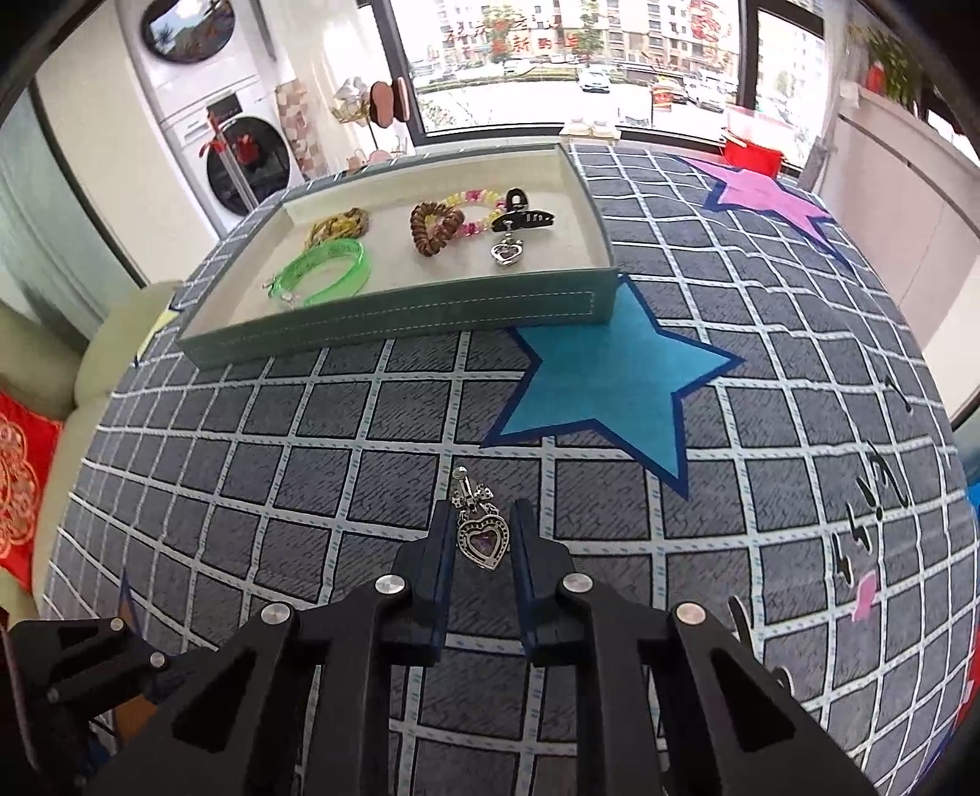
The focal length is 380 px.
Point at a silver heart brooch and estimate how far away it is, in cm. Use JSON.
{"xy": [481, 529], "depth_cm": 12.8}
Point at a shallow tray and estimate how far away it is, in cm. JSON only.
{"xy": [563, 280], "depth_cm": 16.3}
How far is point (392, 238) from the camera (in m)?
0.26
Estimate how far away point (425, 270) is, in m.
0.23
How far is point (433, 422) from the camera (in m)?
0.17
